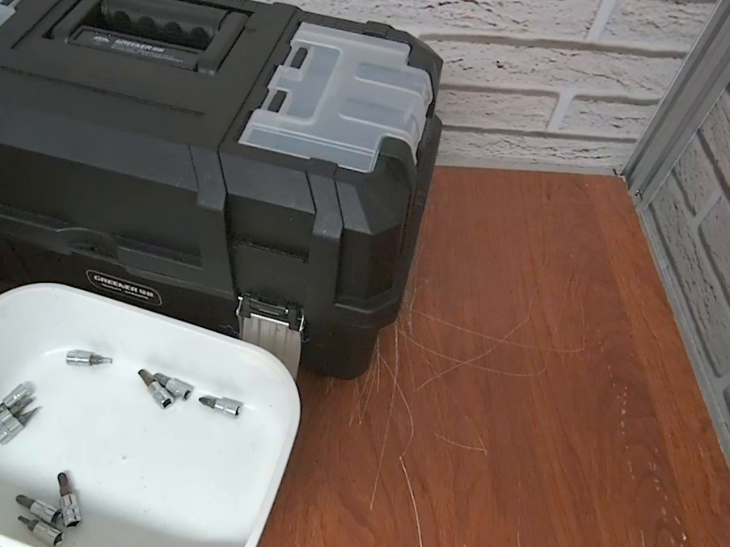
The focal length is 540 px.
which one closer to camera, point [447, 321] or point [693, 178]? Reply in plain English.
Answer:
Should be point [447, 321].
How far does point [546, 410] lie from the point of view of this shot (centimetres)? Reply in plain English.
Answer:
Close to 43.7 centimetres.
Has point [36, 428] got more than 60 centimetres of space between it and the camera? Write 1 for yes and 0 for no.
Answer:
0
